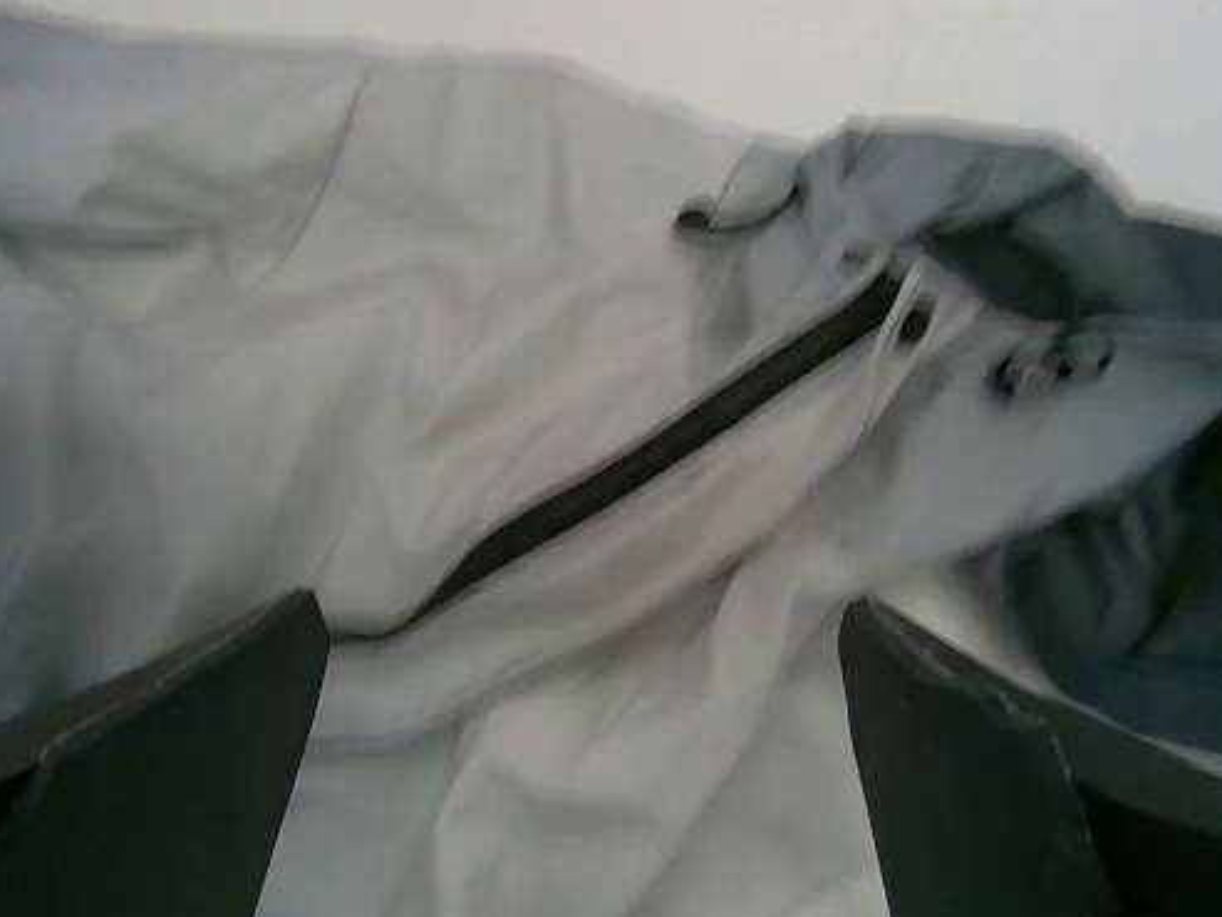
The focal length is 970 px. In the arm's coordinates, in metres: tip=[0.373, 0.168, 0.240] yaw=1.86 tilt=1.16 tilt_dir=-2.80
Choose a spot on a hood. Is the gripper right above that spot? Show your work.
Hood: pixel (1218, 571)
Going straight down, the gripper lands at: (660, 694)
Gap right in the image: about 0.168 m
Gap up in the image: about 0.036 m
Image right, in the arm's axes = (cos(yaw), sin(yaw)) = (cos(1.86), sin(1.86)) = (-0.285, 0.958)
Image up, in the arm's axes = (-sin(yaw), cos(yaw)) = (-0.958, -0.285)
Move = gap right * image right + gap up * image up = 0.168 * (-0.285, 0.958) + 0.036 * (-0.958, -0.285) = (-0.082, 0.151) m
New position = tip + move = (0.373, 0.168) + (-0.082, 0.151) = (0.291, 0.319) m
Distance to move = sqrt((-0.082)^2 + 0.151^2) = 0.172 m
Lined up (within 0.02 m)? 0.172 >= 0.02, so no
